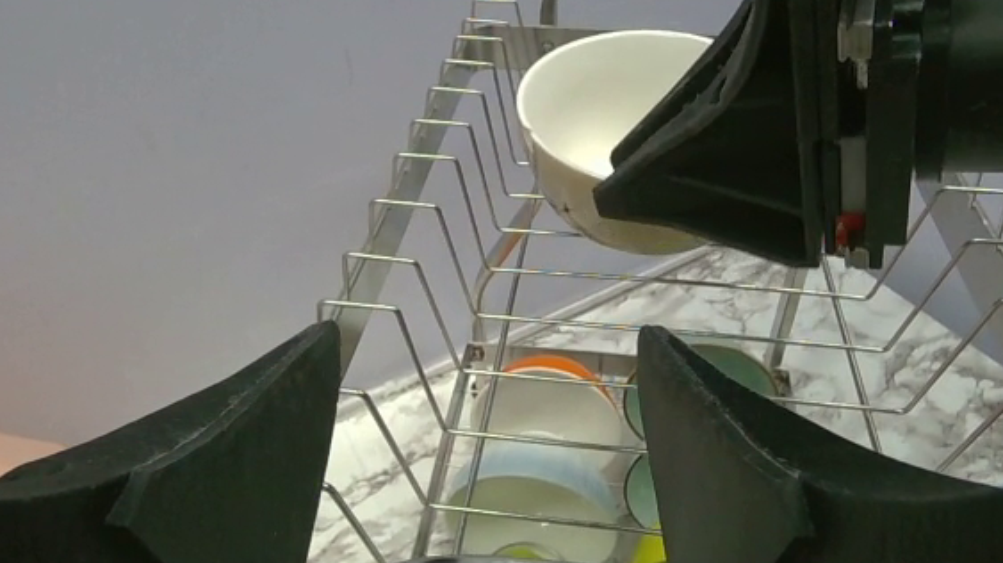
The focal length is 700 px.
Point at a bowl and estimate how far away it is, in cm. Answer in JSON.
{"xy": [546, 483], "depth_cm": 44.9}
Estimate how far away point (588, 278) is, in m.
0.779
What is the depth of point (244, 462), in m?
0.097
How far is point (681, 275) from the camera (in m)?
0.809
